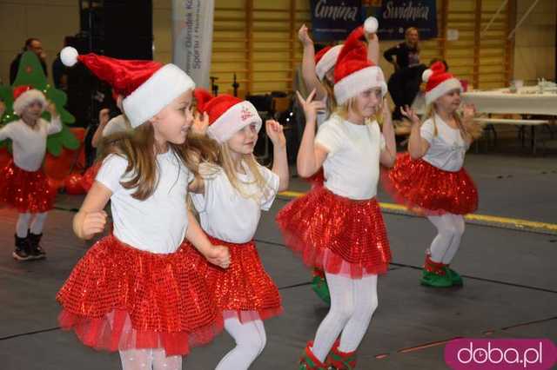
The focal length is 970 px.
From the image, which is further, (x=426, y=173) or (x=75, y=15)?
(x=75, y=15)

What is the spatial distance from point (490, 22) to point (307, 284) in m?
13.1

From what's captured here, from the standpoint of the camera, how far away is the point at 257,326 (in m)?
3.91

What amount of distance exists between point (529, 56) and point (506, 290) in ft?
48.5

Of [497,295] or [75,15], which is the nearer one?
[497,295]

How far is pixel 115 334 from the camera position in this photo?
11.6 feet

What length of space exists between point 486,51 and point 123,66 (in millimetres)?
16443

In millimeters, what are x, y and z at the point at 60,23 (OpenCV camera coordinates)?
(-3070, -2286, 13602)

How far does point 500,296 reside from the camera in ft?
19.8

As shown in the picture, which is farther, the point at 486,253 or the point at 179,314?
the point at 486,253

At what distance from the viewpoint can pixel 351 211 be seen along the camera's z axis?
4.68 meters

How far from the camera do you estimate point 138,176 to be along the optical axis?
3518mm

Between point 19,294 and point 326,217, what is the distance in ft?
8.18

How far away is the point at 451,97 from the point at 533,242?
188 cm

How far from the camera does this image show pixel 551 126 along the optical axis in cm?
1583

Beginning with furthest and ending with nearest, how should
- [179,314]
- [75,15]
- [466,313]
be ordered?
[75,15]
[466,313]
[179,314]

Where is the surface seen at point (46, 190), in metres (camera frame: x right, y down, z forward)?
(-1.78, 0.04, 7.39)

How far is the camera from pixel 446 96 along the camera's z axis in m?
6.41

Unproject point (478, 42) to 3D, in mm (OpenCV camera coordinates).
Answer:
(3907, -2800, 18891)

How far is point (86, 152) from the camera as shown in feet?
37.9

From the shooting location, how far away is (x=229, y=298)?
3891 mm

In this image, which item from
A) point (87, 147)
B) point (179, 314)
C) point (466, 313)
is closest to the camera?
point (179, 314)

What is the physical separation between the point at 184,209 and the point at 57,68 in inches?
352
